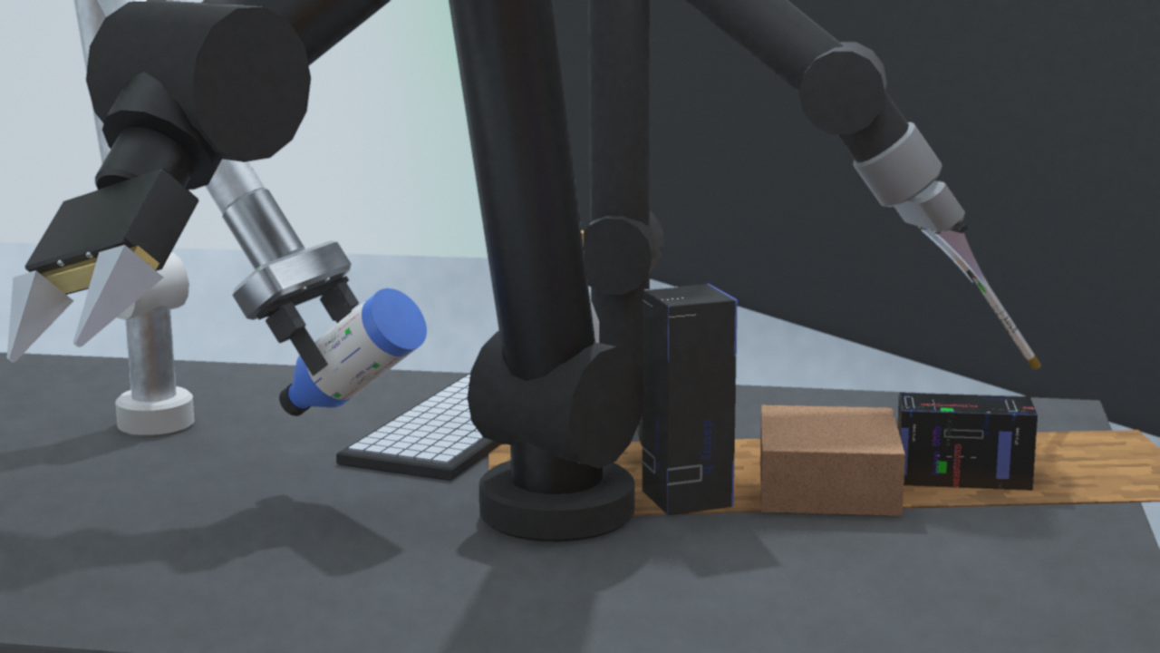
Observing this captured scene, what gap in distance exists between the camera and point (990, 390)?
4.822 metres

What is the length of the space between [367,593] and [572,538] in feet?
0.651

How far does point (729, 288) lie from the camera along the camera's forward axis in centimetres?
578.8

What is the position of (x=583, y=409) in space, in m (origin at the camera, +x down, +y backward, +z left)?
(0.072, -1.485, -0.003)

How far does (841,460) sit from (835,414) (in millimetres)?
111

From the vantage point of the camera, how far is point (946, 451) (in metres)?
1.630

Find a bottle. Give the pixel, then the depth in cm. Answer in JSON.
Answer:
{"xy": [358, 352], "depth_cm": 154.3}

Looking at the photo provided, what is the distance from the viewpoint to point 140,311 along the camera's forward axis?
5.825ft

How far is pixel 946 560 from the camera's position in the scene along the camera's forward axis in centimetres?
147.3

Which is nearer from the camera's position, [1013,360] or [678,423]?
[678,423]

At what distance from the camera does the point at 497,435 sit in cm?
154.8

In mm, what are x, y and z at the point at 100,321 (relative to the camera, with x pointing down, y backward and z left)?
(-3, -1088, 307)

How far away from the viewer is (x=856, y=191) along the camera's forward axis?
5.202 m

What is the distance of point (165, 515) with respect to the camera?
158.7 cm

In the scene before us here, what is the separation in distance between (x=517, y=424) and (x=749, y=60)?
163.72 inches

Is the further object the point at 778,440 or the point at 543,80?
the point at 778,440

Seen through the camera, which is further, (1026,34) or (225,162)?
(1026,34)

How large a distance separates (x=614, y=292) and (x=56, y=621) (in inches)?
27.22
